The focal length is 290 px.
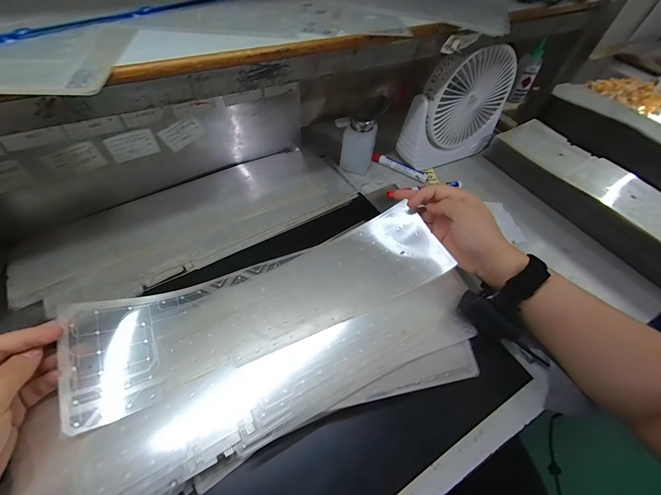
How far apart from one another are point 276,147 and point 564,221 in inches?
21.15

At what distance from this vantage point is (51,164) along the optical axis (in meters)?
0.38

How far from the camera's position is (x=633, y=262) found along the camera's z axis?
0.46 m

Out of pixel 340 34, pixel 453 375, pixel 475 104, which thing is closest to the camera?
pixel 340 34

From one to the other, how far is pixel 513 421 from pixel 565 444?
1.317ft

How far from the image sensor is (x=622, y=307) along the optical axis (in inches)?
16.82

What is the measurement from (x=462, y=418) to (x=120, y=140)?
0.54 meters

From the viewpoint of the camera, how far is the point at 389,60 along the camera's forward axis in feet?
1.10

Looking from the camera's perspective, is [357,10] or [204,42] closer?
[204,42]

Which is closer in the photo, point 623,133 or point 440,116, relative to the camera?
point 440,116

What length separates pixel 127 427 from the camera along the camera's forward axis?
0.847ft

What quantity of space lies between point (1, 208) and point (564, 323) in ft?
2.34

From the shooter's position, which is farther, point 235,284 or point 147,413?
point 235,284

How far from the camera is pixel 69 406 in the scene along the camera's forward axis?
0.823 feet

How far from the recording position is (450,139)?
0.54m

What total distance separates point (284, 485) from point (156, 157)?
0.45 metres

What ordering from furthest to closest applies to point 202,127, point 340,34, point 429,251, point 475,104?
1. point 475,104
2. point 202,127
3. point 429,251
4. point 340,34

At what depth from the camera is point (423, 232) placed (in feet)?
1.26

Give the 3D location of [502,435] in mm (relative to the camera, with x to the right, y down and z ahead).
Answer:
(182, 200, 311)

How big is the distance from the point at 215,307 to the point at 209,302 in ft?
0.04

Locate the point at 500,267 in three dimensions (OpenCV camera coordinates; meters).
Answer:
(0.194, 0.024, 0.336)

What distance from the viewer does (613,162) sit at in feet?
1.73

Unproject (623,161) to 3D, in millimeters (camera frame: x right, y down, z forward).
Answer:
(531, -156, 532)
